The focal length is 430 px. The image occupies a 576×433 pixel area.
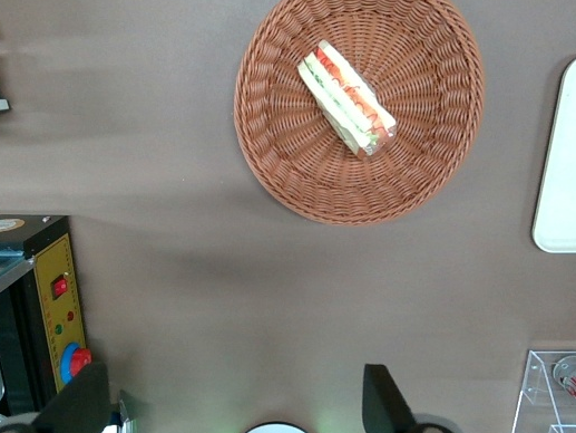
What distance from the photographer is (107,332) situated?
664 mm

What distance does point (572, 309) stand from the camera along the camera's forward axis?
0.661 metres

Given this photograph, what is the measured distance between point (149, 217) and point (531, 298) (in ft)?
1.898

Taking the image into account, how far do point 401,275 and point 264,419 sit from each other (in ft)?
1.114

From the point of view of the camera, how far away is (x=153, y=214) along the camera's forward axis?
0.611m

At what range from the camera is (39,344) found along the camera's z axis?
53.3 centimetres

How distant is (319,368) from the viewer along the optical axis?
0.686 metres

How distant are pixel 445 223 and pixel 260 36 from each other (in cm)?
35.5

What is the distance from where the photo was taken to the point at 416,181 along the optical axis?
0.566 m

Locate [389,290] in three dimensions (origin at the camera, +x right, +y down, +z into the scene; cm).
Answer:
(15.1, 11.1, 64.9)

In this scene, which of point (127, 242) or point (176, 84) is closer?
point (176, 84)

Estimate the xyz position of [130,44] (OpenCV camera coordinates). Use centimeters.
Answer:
(-20.0, -21.8, 54.7)

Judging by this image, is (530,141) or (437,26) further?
(530,141)

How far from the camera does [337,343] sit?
67.3cm

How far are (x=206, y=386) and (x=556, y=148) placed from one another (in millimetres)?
622

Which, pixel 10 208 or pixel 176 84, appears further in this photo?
pixel 10 208

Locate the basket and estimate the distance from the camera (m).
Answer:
(291, 160), 0.577 m

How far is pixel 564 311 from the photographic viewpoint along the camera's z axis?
0.662 meters

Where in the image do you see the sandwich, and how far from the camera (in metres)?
[347,98], 0.469 metres
